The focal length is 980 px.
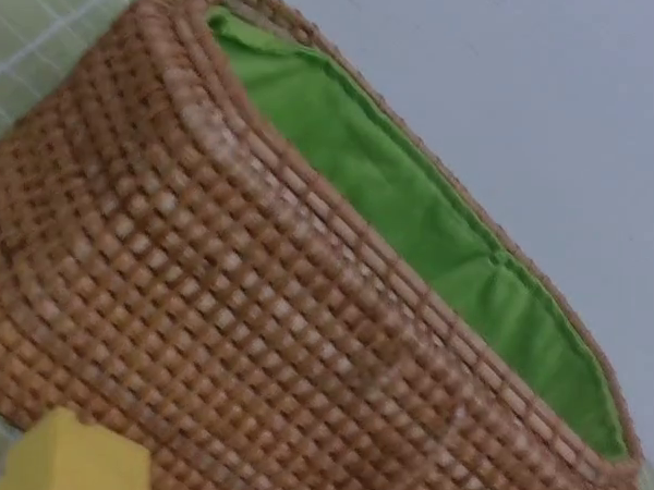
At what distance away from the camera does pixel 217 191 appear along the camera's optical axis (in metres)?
0.295

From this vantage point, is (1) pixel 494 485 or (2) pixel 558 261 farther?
(2) pixel 558 261

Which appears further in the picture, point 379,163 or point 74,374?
point 379,163

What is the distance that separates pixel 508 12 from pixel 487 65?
1.67 inches

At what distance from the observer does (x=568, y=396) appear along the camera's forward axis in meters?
0.450

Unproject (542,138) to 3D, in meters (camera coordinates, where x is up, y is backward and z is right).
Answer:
(0.083, -0.758, 0.167)

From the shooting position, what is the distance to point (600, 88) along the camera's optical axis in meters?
0.731

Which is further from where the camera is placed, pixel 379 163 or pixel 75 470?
pixel 379 163

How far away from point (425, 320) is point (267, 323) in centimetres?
5.1

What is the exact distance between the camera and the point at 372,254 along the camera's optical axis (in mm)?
313

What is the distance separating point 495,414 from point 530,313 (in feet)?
0.474

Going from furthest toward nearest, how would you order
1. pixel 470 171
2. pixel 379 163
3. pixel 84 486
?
pixel 470 171 > pixel 379 163 > pixel 84 486

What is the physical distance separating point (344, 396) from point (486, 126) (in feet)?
1.586

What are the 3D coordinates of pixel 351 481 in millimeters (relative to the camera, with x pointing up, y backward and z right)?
(-78, -323, 8)

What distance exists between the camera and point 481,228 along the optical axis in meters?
0.454

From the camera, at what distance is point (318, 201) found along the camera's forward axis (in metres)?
0.307

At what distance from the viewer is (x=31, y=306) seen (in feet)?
1.041

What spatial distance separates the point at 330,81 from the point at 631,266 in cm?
45.3

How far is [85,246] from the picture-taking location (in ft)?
1.015

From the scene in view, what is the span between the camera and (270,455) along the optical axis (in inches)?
12.68

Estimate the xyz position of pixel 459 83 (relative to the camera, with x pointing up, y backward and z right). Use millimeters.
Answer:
(124, -748, 101)

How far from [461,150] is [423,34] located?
0.319 ft

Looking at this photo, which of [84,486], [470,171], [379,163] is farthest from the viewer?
[470,171]
